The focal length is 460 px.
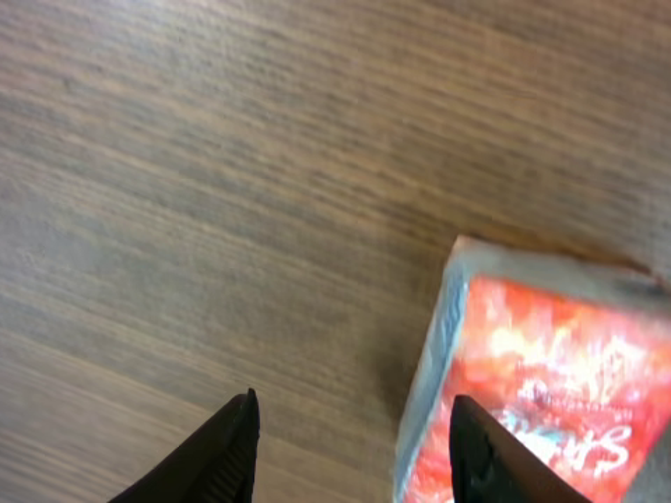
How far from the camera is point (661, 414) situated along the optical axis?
3.81 inches

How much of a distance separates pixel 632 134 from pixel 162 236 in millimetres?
123

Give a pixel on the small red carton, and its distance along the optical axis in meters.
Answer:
(557,376), 0.097 meters

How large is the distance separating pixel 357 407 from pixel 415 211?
0.065 meters

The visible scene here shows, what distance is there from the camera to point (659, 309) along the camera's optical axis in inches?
3.75

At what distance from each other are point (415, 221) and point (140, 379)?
0.106 metres

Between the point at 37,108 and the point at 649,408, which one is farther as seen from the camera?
the point at 37,108

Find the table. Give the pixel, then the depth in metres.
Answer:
(122, 168), 0.127 metres

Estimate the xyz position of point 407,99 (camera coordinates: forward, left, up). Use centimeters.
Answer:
(10.6, -1.7, 3.6)

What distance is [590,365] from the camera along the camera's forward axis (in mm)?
95

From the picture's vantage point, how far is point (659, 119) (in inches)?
3.80

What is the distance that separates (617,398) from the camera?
97 millimetres

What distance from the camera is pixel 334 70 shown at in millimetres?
107

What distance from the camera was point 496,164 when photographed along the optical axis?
4.21 inches

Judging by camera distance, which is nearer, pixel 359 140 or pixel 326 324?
pixel 359 140

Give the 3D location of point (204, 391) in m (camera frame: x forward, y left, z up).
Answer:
(0.150, 0.043, -0.046)

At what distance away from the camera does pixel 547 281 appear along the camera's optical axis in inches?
3.86

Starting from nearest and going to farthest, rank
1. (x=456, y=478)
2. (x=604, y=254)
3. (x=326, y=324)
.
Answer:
(x=456, y=478), (x=604, y=254), (x=326, y=324)

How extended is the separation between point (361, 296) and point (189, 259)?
0.051 m
